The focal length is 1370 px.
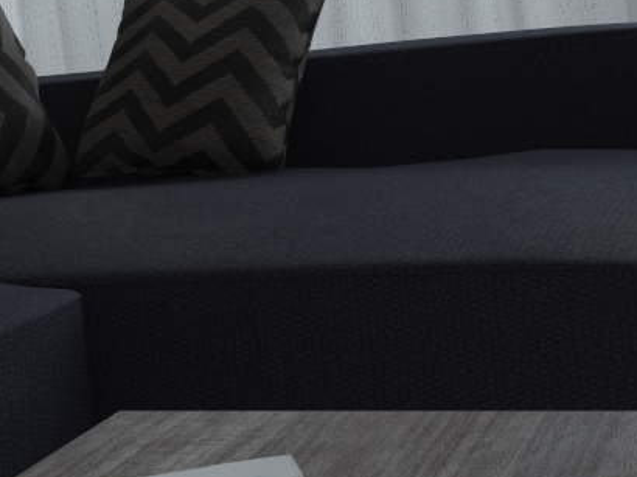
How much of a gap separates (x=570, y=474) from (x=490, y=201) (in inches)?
41.1

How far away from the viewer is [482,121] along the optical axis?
7.58ft

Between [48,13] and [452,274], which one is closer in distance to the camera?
[452,274]

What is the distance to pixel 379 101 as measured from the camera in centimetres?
237

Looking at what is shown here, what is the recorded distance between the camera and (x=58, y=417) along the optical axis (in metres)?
1.54

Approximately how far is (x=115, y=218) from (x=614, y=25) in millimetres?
918

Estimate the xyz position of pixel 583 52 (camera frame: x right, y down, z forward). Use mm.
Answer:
(434, -302, 2229)

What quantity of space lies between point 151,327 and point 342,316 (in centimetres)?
24

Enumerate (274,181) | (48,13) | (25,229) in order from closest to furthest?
1. (25,229)
2. (274,181)
3. (48,13)

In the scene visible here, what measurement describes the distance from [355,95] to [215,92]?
256 mm

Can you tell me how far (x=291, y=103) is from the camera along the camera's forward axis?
2.29 metres

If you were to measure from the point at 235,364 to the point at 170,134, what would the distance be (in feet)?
2.51

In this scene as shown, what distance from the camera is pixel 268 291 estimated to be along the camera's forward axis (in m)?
1.57

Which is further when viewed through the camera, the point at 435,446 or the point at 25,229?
the point at 25,229

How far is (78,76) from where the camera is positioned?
260 cm

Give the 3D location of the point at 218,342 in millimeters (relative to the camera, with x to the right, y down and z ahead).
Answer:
(-114, 115, 1606)

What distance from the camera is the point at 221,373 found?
63.4 inches

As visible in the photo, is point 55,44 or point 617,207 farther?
point 55,44

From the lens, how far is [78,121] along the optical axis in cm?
258

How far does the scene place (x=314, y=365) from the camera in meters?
1.57

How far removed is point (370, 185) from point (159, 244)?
0.35 m

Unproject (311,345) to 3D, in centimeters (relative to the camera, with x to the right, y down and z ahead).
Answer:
(-1, 12, 156)

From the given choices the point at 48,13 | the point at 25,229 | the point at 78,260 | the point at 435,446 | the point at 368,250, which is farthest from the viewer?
the point at 48,13
